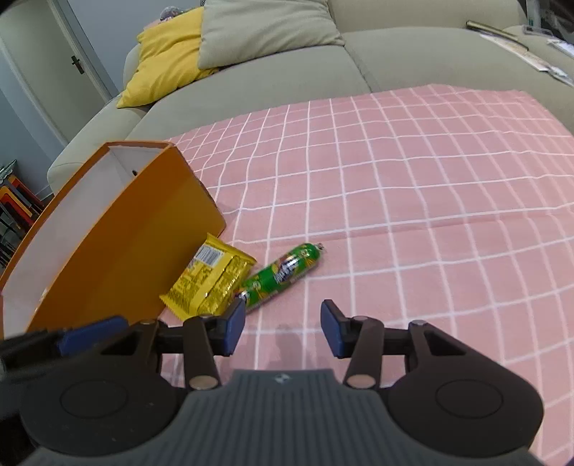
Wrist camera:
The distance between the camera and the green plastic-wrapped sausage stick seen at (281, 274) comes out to 21.0 centimetres.
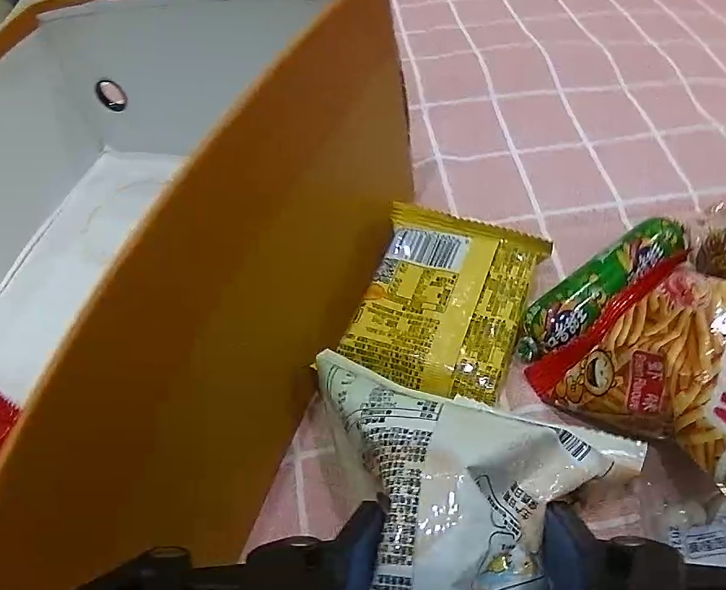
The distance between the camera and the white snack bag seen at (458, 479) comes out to 12.9 centimetres.
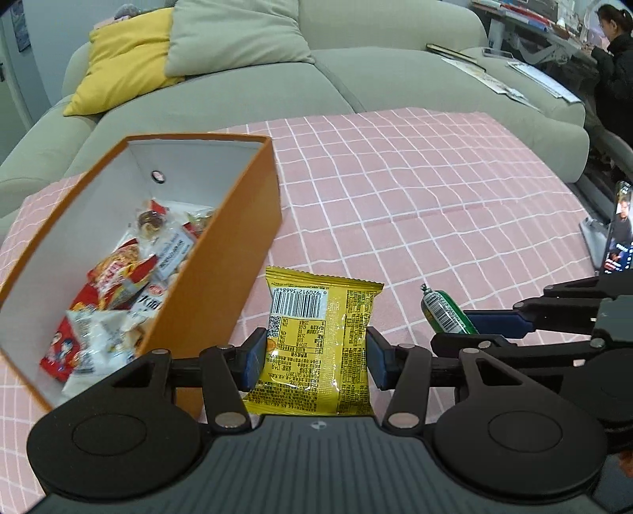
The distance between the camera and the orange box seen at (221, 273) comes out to 21.6 centimetres.
